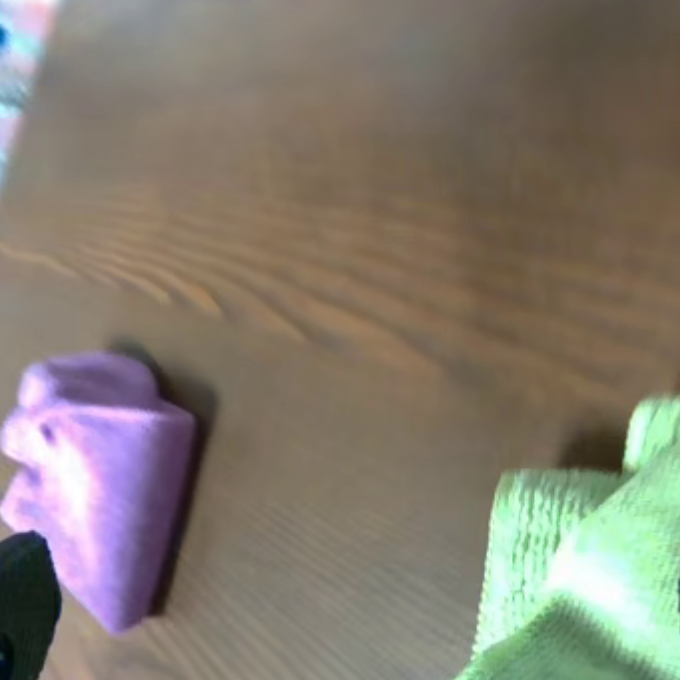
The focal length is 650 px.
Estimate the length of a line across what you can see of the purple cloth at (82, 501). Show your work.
Physical size ≈ 13.8 cm
Opposite edges: (64, 586), (116, 356)
Size in pixels = √((116 − 64)² + (586 − 356)²) = 236 px
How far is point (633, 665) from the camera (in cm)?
15.1
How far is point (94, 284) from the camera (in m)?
0.500
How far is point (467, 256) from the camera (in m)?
0.263
